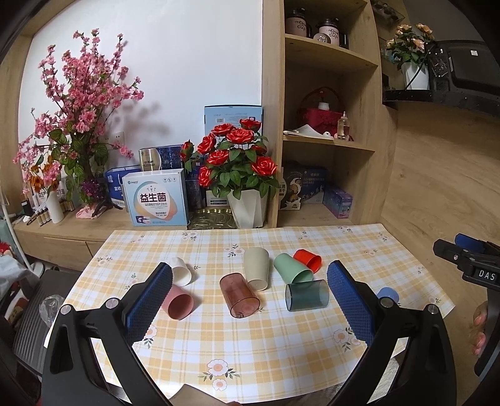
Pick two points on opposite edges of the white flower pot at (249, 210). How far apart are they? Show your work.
Actual span ≈ 13.5 cm
Edge pixels: (231, 210), (266, 207)
Apparent span = sqrt((266 - 231)^2 + (210 - 207)^2) = 35 px
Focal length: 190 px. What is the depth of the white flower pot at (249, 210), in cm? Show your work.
Depth = focal length * actual span / apparent span = 190 * 13.5 / 35 = 73.3 cm
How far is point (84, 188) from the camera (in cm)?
82.3
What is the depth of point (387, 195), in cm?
73.9
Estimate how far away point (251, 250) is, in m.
0.525
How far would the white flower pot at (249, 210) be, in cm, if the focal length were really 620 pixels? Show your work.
Depth = focal length * actual span / apparent span = 620 * 13.5 / 35 = 239.1 cm
